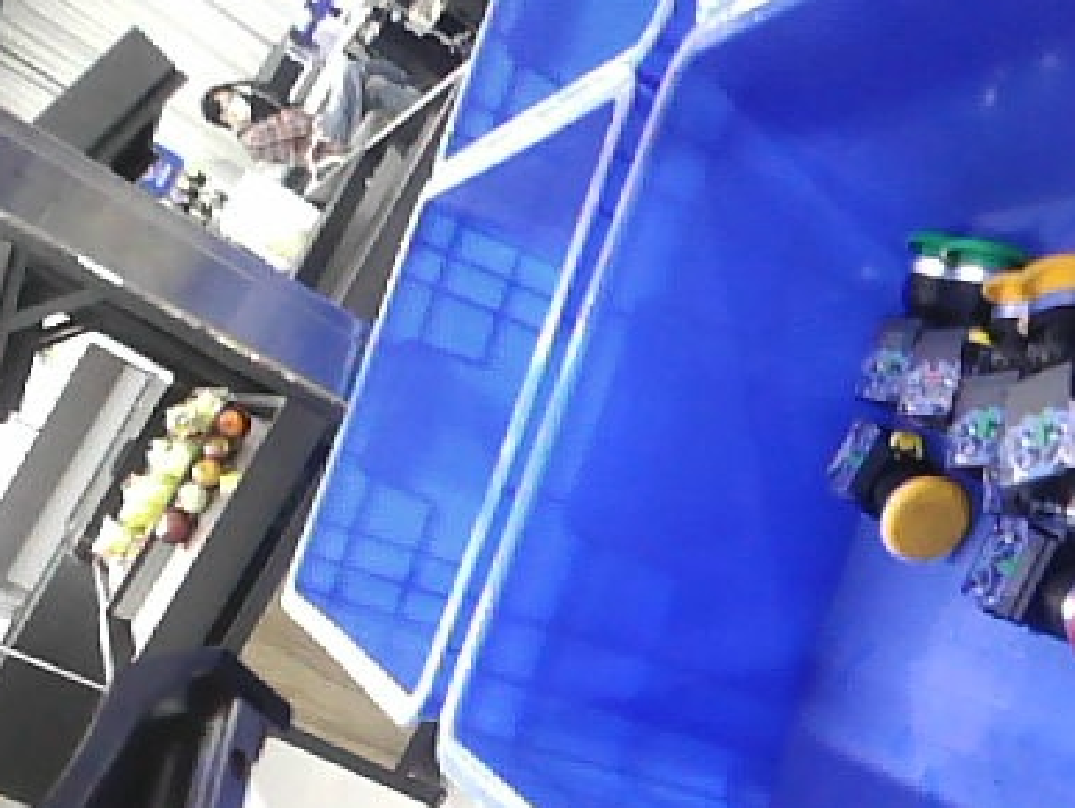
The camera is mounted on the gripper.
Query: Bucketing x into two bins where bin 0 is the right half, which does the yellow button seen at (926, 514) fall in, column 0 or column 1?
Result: column 0
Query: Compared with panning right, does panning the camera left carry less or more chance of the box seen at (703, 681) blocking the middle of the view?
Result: less
